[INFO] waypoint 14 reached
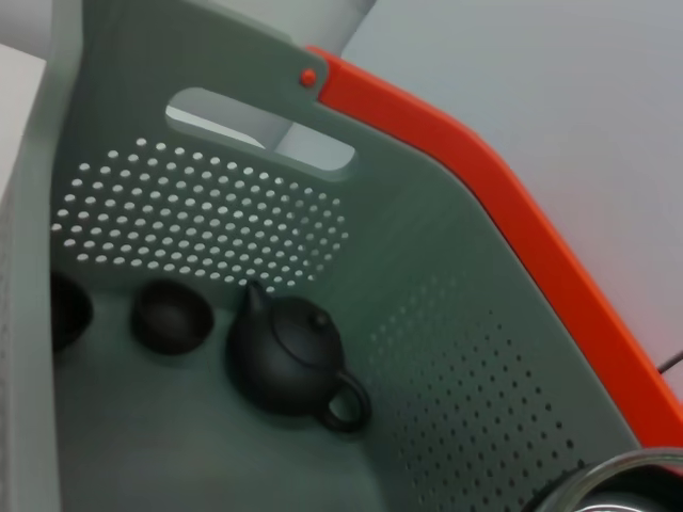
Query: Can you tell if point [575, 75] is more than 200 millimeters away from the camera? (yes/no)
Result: yes
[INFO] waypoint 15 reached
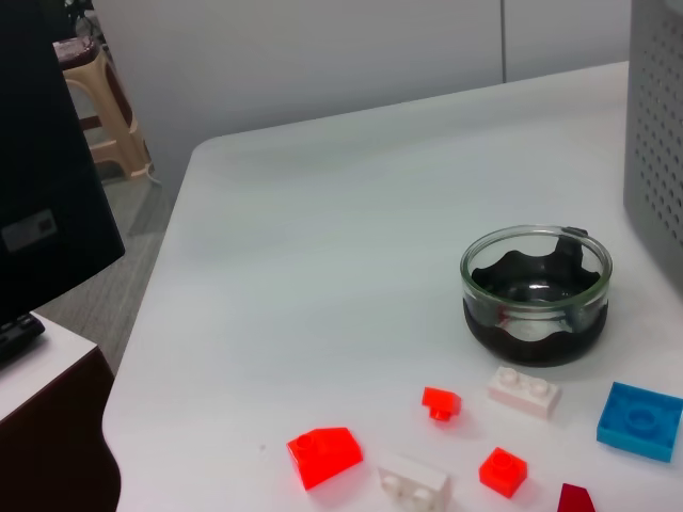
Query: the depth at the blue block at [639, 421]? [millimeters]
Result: 293 millimeters
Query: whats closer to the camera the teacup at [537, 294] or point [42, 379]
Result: the teacup at [537, 294]
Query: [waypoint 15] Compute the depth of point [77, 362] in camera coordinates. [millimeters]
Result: 736 millimeters
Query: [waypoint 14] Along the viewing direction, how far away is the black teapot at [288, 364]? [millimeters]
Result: 366 millimeters
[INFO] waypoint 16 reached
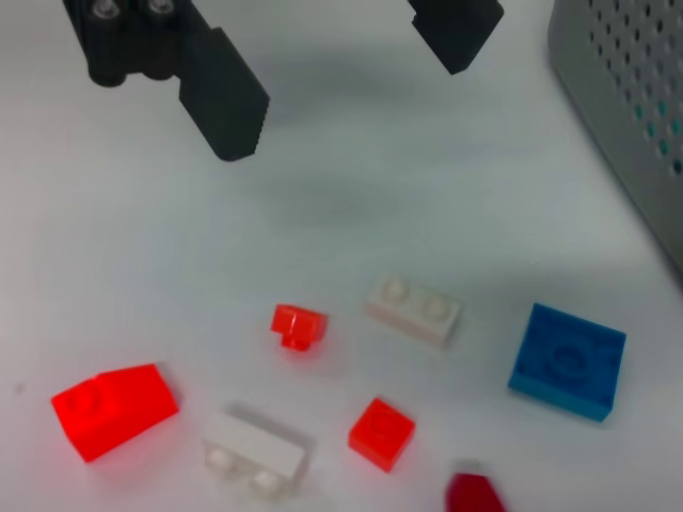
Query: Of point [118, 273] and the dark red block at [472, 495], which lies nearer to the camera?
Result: the dark red block at [472, 495]
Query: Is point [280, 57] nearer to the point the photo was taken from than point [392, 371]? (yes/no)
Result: no
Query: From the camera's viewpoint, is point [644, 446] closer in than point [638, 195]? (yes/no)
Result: yes
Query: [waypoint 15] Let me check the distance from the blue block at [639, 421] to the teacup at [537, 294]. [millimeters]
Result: 96 millimeters
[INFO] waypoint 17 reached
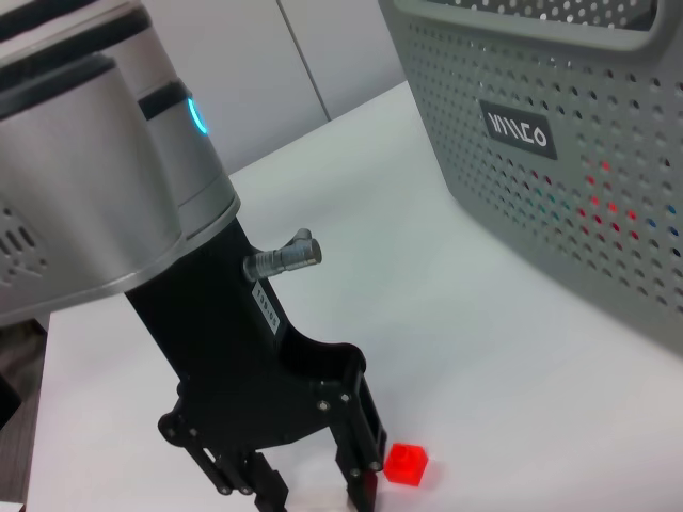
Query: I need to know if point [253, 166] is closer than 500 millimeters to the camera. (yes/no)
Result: no
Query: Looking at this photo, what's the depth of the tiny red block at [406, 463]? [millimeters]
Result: 297 millimeters
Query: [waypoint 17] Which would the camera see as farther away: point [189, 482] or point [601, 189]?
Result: point [189, 482]
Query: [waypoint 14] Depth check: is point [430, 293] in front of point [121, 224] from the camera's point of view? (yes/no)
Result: no
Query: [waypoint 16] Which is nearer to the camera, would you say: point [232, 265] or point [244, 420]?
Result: point [244, 420]
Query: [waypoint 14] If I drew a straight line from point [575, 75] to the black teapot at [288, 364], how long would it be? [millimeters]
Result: 241 millimeters
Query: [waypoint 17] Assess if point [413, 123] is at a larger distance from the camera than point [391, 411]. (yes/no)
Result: yes
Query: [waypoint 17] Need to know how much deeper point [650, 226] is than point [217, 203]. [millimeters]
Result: 53 millimeters
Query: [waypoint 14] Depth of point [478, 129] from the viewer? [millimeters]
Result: 443 millimeters
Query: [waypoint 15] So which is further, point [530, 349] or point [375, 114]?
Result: point [375, 114]
